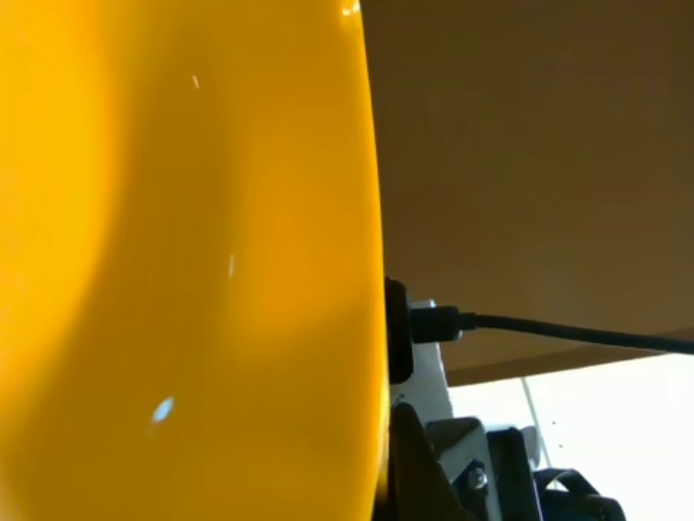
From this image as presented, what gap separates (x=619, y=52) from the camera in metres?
0.606

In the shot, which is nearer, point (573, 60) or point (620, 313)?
point (573, 60)

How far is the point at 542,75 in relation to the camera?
25.13 inches

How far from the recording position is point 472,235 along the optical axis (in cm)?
72.2

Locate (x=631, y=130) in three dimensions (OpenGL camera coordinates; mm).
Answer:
(401, 183, -625)

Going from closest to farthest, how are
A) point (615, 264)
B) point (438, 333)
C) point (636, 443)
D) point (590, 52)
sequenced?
point (438, 333) < point (590, 52) < point (615, 264) < point (636, 443)

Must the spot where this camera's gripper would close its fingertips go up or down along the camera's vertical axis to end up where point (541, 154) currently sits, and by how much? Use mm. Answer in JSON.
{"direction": "up", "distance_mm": 190}

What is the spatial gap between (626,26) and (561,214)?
0.266 meters

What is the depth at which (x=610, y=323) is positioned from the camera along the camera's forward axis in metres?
0.699

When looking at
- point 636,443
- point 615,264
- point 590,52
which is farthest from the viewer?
point 636,443

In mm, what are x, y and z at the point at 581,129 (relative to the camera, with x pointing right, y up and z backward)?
(336, 187, -641)

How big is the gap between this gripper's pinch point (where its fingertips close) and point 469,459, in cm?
5.9

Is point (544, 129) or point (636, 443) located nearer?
point (544, 129)

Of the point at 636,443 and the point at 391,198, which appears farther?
the point at 636,443

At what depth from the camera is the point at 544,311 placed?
72.3 cm

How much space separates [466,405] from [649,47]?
2.041 metres

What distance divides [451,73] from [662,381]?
2340 millimetres

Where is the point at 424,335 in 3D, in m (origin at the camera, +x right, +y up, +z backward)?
(0.032, -0.031, -0.193)

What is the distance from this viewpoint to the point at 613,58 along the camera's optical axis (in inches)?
23.99

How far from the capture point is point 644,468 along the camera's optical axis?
2.391 m

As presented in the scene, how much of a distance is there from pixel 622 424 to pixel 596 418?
139 mm

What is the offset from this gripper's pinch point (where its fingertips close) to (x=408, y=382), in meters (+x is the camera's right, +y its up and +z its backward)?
(0.017, -0.016, -0.094)

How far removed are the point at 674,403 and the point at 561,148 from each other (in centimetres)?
230.9

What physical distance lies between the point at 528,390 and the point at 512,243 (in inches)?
72.84

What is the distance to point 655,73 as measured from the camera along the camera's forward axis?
60.1 centimetres

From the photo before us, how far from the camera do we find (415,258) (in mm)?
754
